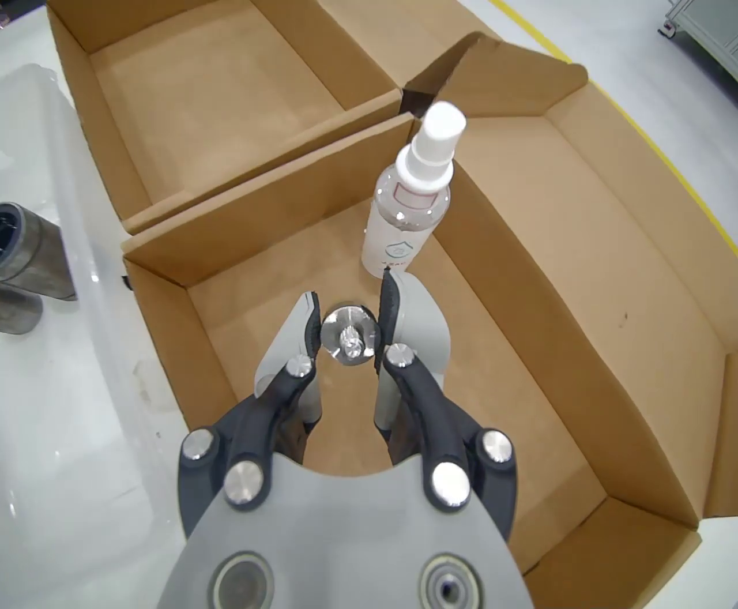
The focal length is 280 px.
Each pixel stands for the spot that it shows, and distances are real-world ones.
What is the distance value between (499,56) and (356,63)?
4.44 inches

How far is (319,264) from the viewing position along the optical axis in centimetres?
23.2

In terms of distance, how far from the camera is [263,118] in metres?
0.27

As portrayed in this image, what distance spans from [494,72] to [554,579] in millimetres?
359

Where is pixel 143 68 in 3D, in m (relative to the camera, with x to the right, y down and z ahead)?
(-0.230, -0.245, 0.280)

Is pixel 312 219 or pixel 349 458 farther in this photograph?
pixel 312 219

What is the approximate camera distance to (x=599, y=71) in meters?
1.25

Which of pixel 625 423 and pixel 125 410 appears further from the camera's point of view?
pixel 625 423

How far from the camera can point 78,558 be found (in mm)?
172

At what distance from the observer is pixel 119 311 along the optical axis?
5.18 inches

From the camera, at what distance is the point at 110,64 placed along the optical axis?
11.05 inches

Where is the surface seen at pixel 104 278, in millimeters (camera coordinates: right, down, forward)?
(-123, -7, 132)

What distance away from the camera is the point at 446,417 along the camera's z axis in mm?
71

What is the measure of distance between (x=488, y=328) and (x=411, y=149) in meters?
0.17

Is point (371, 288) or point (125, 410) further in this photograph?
point (371, 288)

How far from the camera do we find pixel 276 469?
2.37 inches

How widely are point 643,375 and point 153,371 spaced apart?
283mm
